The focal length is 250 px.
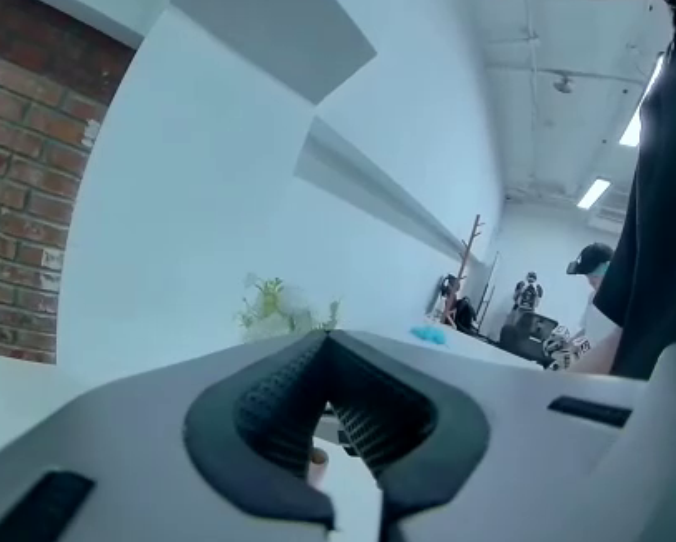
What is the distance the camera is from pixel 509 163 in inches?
123.38

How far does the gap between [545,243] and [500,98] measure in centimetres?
299.9

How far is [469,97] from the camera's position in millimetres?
1431

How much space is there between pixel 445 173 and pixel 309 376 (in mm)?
1620

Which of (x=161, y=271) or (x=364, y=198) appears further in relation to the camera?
(x=364, y=198)

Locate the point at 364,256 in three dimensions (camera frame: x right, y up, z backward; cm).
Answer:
(14.0, 7.2, -132.9)

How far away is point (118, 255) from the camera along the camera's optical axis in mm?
360

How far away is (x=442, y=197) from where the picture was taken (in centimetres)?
149.2

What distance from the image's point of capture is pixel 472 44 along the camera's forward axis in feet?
4.157

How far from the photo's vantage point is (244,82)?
0.386 meters

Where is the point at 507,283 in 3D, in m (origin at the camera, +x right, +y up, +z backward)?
(2.957, -0.332, -4.065)

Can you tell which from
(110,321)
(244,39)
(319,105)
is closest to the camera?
(244,39)

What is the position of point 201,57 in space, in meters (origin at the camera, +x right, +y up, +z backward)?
(-0.248, 0.373, -0.307)

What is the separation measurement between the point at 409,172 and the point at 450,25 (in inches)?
40.26

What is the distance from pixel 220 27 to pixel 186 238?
1.364ft

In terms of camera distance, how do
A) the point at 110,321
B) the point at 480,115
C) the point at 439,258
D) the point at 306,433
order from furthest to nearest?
the point at 439,258, the point at 480,115, the point at 110,321, the point at 306,433

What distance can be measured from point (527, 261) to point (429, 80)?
165.56 inches

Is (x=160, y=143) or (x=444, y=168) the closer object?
(x=160, y=143)

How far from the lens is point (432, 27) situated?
83.2cm

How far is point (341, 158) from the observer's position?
2.973ft

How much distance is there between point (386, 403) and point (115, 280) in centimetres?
50.7

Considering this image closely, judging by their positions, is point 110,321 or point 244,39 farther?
point 110,321

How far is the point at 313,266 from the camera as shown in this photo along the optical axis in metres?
1.053
